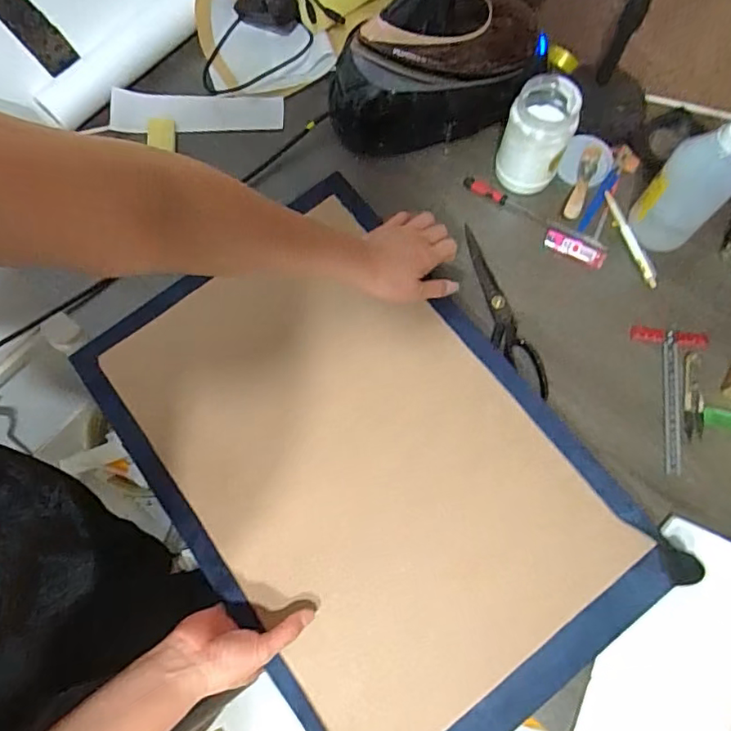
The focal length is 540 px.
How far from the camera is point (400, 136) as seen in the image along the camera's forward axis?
70.5cm

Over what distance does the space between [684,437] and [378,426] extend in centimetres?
34.1

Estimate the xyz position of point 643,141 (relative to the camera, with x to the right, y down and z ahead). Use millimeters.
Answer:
(360, -289, 700)

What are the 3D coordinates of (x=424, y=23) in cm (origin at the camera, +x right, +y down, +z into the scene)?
(6.8, -39.0, 61.8)

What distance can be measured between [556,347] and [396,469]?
24.3 cm

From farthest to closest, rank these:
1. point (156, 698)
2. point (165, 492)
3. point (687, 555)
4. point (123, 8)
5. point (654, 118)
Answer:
point (123, 8) > point (654, 118) > point (165, 492) > point (687, 555) > point (156, 698)

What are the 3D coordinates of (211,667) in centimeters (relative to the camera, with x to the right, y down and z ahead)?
(-13.2, 25.8, 46.3)

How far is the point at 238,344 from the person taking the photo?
64.7 centimetres

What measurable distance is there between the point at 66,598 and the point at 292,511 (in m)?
0.22

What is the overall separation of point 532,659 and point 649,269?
1.506 ft

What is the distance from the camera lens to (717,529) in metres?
0.56

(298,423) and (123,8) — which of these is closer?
(298,423)

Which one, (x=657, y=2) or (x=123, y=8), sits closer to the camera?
(x=657, y=2)

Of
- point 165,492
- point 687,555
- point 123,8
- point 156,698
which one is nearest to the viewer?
point 156,698

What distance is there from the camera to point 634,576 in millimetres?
537

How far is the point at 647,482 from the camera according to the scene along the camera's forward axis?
58.7 centimetres

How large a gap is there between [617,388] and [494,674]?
1.094ft

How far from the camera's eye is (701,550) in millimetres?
554

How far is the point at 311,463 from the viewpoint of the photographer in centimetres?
60.7

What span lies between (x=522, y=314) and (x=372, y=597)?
0.37 m

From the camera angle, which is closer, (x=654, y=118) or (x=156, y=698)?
(x=156, y=698)

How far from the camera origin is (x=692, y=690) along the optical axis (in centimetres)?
52.8

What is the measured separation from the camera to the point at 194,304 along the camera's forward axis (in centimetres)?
64.5
